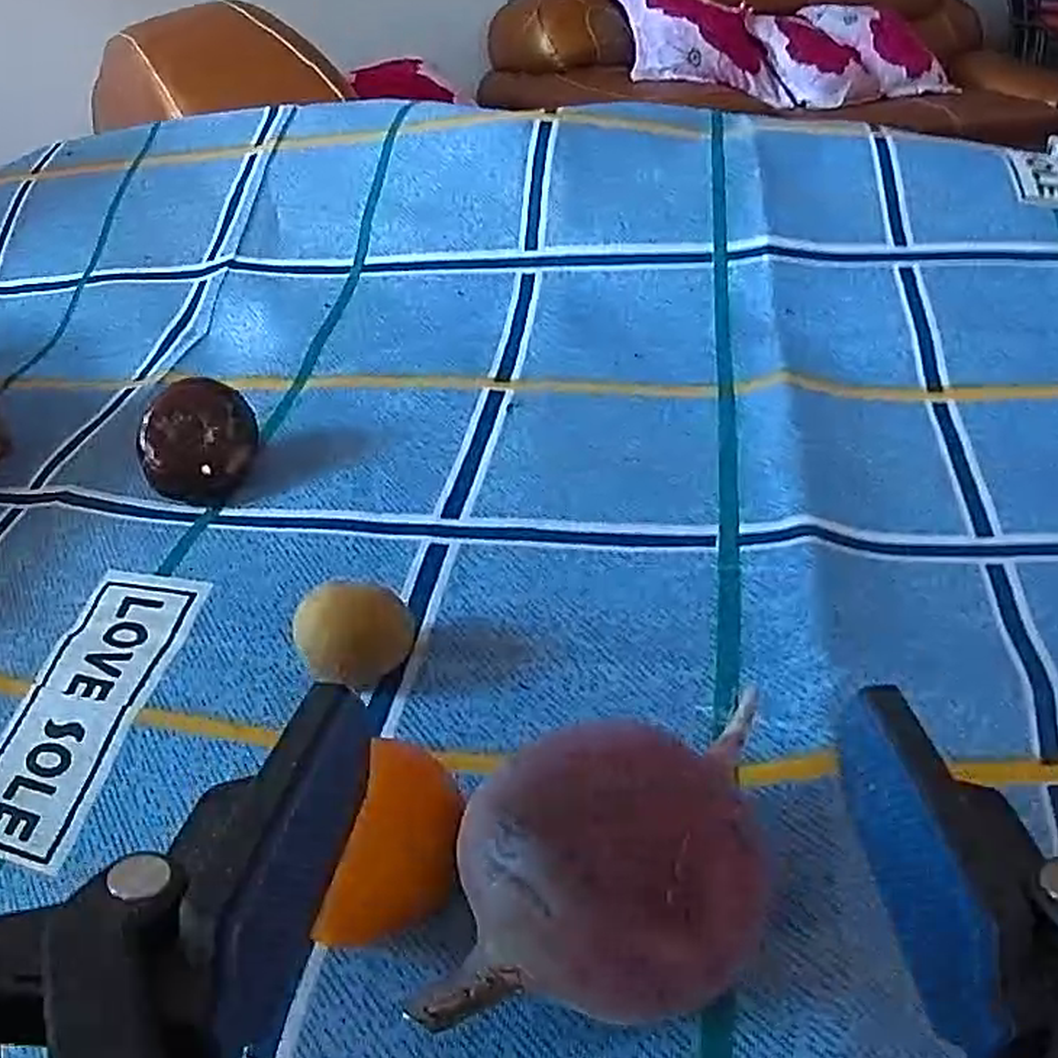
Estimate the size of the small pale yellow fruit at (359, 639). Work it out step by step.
Real span ≈ 2.5 cm
Endpoints: (318, 585), (384, 673)
Span in pixels = √((384 - 318)² + (673 - 585)²) = 110 px
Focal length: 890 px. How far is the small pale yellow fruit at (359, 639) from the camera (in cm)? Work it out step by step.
Depth = focal length × real span / span in pixels = 890 × 2.5 / 110 = 20.2 cm
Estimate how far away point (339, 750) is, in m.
0.100
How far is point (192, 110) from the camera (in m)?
1.152
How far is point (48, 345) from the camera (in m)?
0.360
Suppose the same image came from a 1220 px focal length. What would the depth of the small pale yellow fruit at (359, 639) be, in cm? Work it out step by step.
Depth = focal length × real span / span in pixels = 1220 × 2.5 / 110 = 27.7 cm
